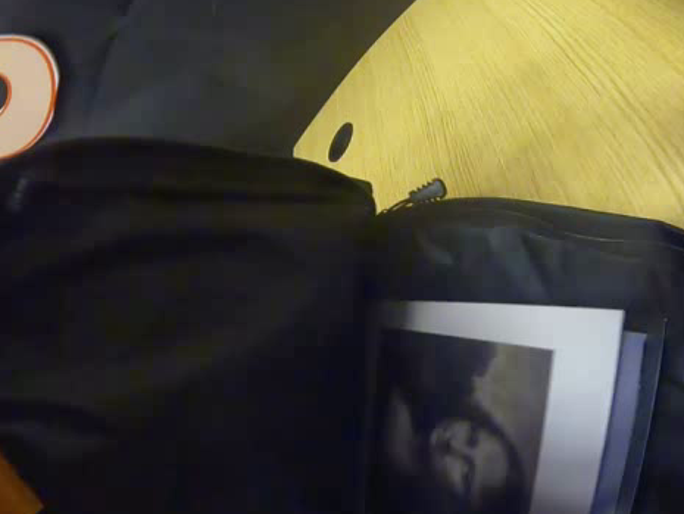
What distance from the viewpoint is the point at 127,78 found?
1.681ft

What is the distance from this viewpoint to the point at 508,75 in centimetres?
31.0

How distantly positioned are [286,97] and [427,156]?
1.088 ft

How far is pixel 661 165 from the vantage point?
185mm

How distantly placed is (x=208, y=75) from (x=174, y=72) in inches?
1.80

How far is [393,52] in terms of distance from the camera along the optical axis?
510 millimetres

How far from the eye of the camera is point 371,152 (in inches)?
18.63

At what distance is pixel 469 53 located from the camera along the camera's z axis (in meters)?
0.37

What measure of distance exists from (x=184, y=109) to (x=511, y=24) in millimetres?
431

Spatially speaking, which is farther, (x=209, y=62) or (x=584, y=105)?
(x=209, y=62)

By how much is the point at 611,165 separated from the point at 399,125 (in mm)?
253

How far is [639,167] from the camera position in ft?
0.65

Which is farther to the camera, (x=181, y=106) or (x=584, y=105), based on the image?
(x=181, y=106)

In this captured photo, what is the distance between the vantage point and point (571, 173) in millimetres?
236

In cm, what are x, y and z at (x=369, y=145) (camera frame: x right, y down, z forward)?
(2.3, -13.4, 48.4)

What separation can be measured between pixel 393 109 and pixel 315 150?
0.19m

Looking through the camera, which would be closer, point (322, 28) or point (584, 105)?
point (584, 105)

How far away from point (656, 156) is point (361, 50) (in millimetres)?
483

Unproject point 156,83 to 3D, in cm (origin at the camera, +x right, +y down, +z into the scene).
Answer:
(-24.8, -26.4, 53.7)

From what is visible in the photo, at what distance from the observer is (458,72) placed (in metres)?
0.37

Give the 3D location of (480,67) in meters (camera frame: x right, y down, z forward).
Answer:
(0.097, -0.180, 0.345)
